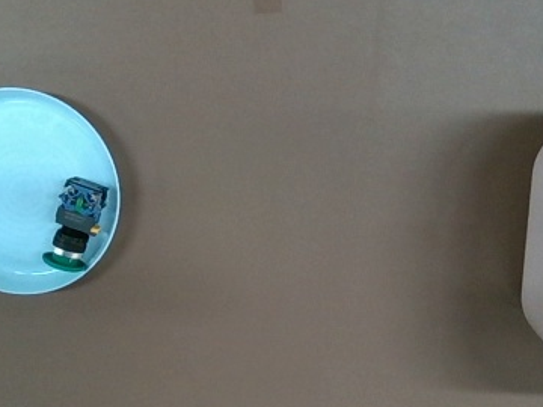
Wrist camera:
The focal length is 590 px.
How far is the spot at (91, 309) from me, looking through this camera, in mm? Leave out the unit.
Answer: 533
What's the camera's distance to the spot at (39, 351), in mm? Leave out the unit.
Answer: 540
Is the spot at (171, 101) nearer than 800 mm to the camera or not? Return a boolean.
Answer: True
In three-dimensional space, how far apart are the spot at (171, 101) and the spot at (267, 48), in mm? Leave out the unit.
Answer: 94
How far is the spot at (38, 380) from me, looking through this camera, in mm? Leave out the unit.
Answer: 545
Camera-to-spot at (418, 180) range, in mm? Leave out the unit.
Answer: 516
